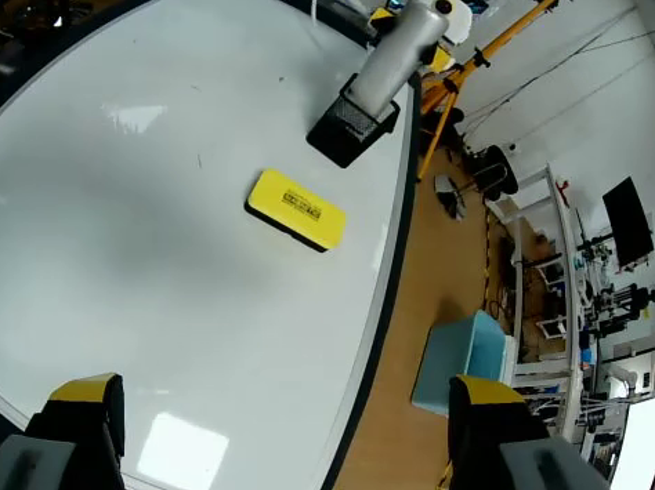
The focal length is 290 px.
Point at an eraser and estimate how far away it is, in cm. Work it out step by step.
Location: (295, 210)
Edges: (252, 185), (341, 235)
Span in pixels = √((341 − 252)² + (235 − 185)²) = 102 px
Actual span ≈ 11.2 cm
Depth = focal length × actual span / span in pixels = 290 × 11.2 / 102 = 31.8 cm
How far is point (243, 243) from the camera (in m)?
0.301
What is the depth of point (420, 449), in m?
1.190
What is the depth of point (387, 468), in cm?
109.0
